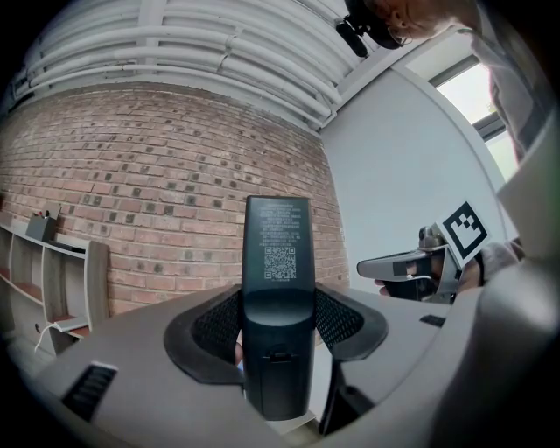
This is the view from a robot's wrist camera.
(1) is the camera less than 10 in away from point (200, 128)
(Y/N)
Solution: N
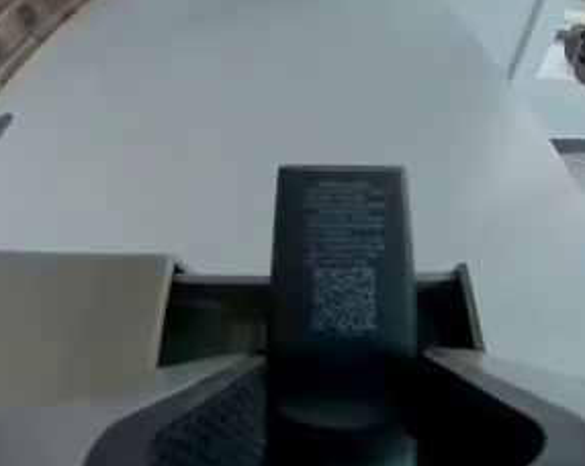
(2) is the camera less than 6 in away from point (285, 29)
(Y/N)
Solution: N
